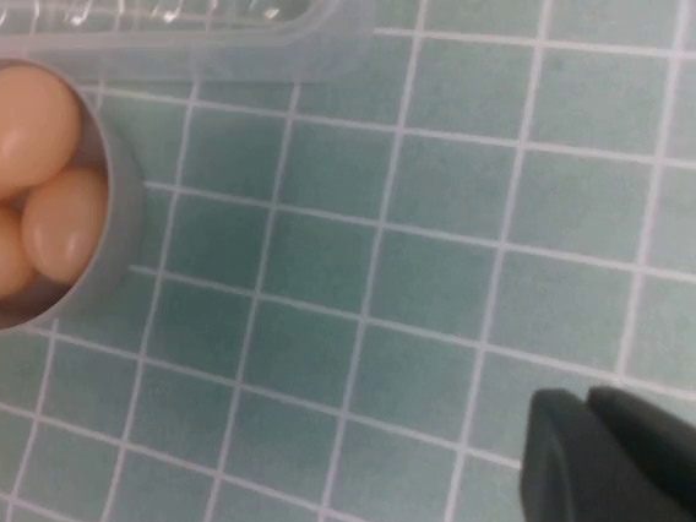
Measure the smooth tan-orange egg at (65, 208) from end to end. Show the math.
Physical size ≈ 4.8 cm
Edges: (48, 277), (76, 167)
Size in pixels = √((76 - 48)² + (277 - 167)²) = 114 px
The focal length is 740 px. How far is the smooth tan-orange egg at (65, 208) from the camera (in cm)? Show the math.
Depth = focal length · physical size / size in pixels = 740 · 4.8 / 114 = 31.2 cm
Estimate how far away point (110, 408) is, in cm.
33.5
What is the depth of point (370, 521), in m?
0.291
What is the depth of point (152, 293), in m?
0.331
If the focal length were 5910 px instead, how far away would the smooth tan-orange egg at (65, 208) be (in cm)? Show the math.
Depth = focal length · physical size / size in pixels = 5910 · 4.8 / 114 = 248.8 cm
